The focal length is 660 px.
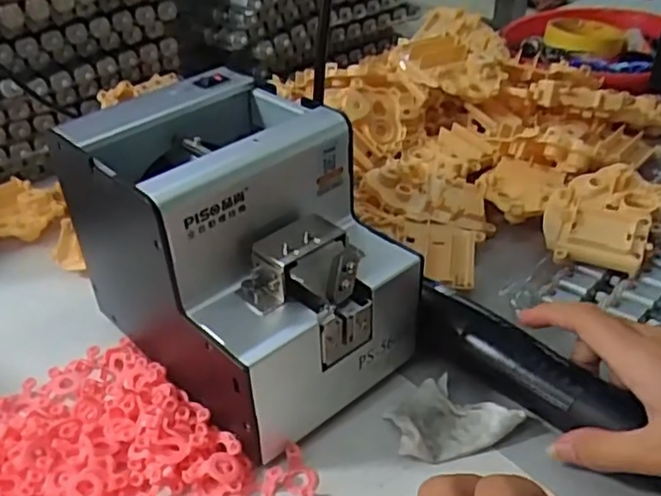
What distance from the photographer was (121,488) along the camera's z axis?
1.086 feet

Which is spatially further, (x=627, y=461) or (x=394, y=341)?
(x=394, y=341)

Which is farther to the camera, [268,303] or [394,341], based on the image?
[394,341]

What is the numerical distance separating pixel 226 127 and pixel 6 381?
225mm

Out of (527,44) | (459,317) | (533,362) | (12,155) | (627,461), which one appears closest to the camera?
(627,461)

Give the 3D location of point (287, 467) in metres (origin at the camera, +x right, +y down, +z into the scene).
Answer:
(-0.023, 0.117, 0.347)

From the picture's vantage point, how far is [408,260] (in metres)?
0.36

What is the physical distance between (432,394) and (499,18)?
0.70 m

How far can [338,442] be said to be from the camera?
36.2 centimetres

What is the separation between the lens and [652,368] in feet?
1.00

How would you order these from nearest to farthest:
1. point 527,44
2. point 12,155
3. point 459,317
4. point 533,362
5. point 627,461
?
point 627,461
point 533,362
point 459,317
point 12,155
point 527,44

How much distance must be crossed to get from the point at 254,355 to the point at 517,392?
15.6 centimetres

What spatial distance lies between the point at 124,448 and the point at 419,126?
414 millimetres

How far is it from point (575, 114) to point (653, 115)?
3.26 inches

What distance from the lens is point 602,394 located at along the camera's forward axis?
34.3 centimetres

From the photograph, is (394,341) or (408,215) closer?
(394,341)

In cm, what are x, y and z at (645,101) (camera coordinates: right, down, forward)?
(29.6, -13.7, 65.5)

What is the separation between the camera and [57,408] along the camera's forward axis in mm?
379

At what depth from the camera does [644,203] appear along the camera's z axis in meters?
0.49

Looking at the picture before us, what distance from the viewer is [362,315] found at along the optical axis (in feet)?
1.14

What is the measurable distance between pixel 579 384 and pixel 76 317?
12.84 inches

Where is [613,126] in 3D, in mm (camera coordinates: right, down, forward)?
(259, -110, 635)

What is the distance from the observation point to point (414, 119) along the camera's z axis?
63.8 cm
